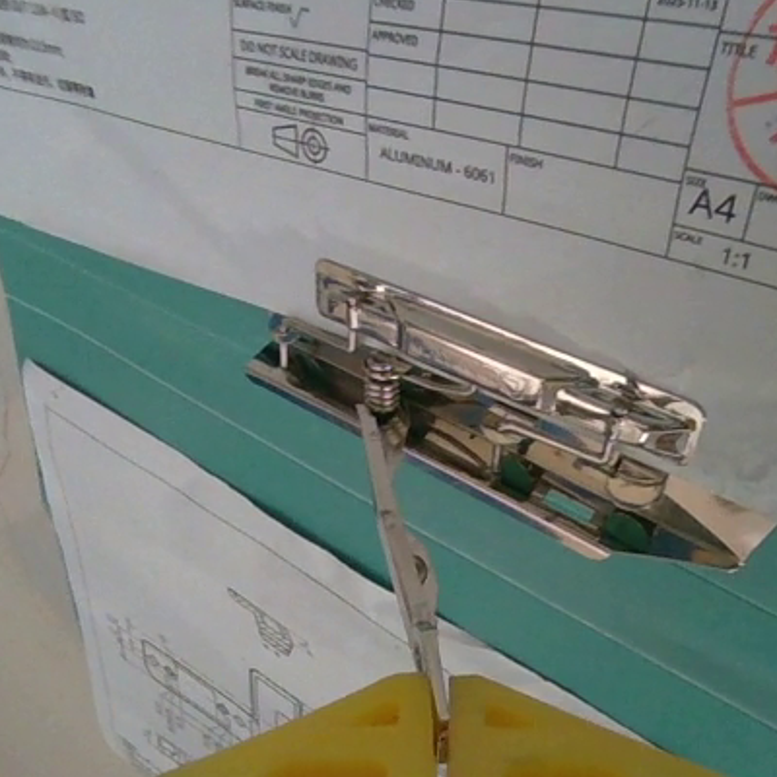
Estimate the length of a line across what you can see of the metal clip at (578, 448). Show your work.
Real size ≈ 7.6 cm
Opposite edges: (343, 331), (760, 539)
Size in pixels = √((760 − 343)² + (539 − 331)²) = 466 px
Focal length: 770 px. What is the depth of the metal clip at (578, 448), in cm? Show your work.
Depth = focal length × real size / size in pixels = 770 × 7.6 / 466 = 12.6 cm
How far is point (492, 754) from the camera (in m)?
0.071
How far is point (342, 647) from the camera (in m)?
0.187
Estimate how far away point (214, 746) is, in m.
0.272
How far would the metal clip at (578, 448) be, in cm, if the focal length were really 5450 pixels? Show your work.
Depth = focal length × real size / size in pixels = 5450 × 7.6 / 466 = 88.9 cm
